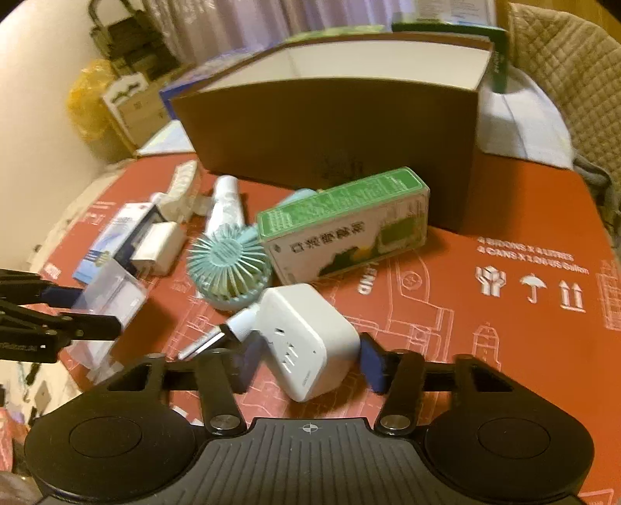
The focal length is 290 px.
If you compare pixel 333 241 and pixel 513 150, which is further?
pixel 513 150

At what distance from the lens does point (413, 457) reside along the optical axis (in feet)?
0.150

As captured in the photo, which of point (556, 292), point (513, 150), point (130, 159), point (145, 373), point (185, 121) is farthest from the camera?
point (130, 159)

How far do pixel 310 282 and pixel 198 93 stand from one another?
0.228 meters

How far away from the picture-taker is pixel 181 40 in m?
1.345

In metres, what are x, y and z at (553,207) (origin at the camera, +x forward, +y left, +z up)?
(0.200, -0.231, 0.058)

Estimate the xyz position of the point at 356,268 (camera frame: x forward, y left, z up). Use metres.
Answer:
(0.214, -0.034, 0.000)

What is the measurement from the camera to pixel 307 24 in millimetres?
1111

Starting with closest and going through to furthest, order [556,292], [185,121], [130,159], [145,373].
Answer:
[145,373] → [556,292] → [185,121] → [130,159]

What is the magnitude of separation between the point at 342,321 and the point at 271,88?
187 mm

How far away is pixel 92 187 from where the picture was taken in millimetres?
1305

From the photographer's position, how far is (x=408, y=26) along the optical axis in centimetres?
32.3

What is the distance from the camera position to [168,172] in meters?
0.419

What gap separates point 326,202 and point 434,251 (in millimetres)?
92

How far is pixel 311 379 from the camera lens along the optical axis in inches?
4.90

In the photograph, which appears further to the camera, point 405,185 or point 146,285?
point 146,285

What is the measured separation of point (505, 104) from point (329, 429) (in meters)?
0.502

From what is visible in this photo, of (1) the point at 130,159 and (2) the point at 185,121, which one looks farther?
(1) the point at 130,159

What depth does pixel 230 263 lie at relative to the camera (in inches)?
7.72

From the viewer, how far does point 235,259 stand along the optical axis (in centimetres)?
19.8

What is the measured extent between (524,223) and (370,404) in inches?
7.74

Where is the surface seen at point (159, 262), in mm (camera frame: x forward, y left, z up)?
(250, 143, 5)

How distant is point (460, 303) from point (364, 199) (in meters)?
0.095
